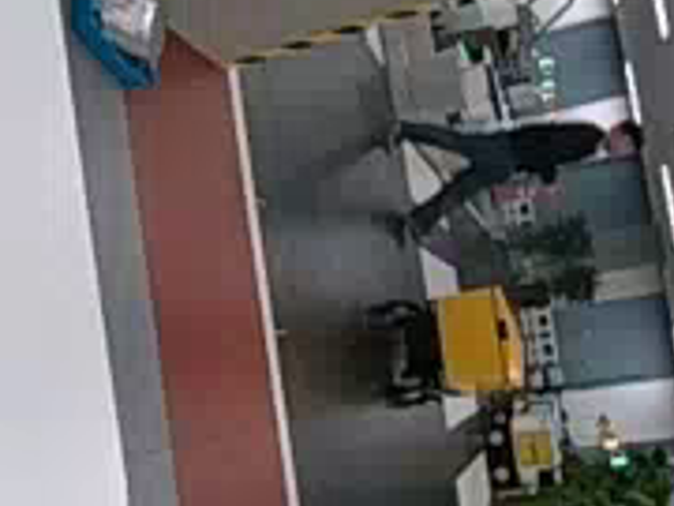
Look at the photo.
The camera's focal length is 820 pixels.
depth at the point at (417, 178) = 7.3 metres.
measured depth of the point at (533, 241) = 14.7 metres.
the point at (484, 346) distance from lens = 4.6 metres.
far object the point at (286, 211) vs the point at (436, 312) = The point at (436, 312).
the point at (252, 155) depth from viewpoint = 3.2 metres.
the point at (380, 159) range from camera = 5.8 metres.
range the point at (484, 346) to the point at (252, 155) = 2.0 metres.
